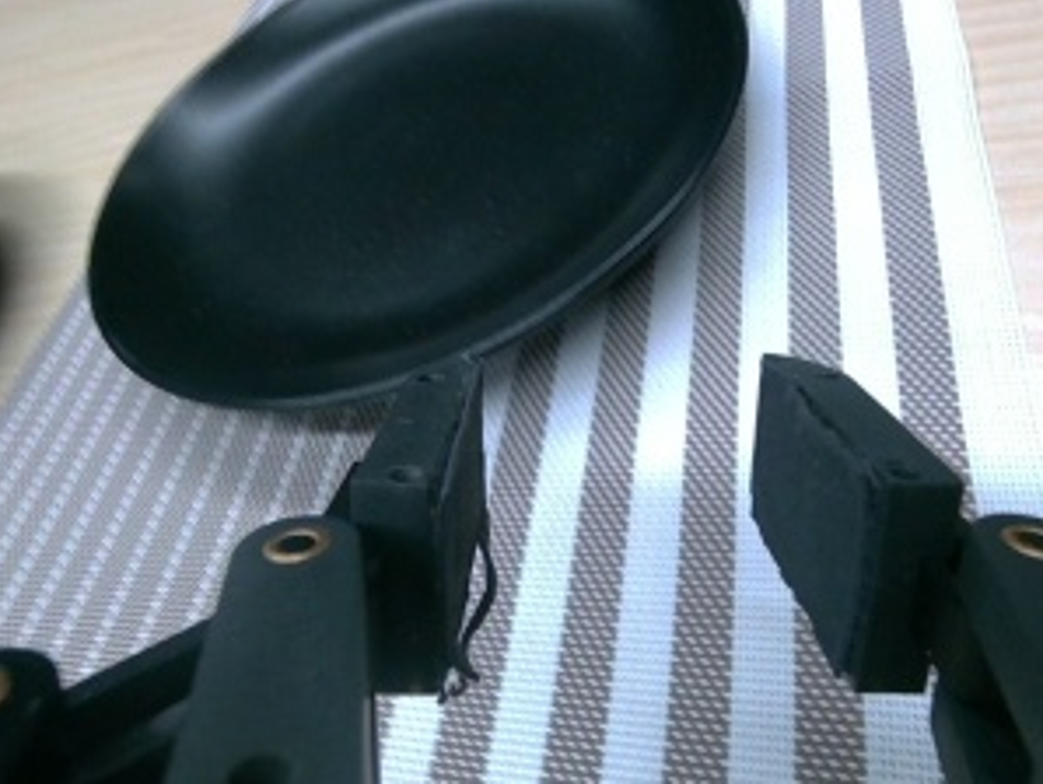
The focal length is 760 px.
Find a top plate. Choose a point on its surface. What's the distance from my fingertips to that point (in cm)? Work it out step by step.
Where the fingertips would meet: at (615, 407), depth ≈ 11.2 cm
Top plate: at (428, 152), depth ≈ 25.3 cm
Ahead = object depth - fingertip depth = 25.3 - 11.2 = 14.1 cm
Right of the fingertips ≈ -5.1 cm
Down from the fingertips ≈ -7.7 cm
Distance = sqrt(ahead^2 + right^2 + down^2) = sqrt(14.1^2 + (-5.1)^2 + (-7.7)^2) = 16.9 cm
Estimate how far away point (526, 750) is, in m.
0.14
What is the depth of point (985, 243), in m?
0.18
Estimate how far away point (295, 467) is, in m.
0.20
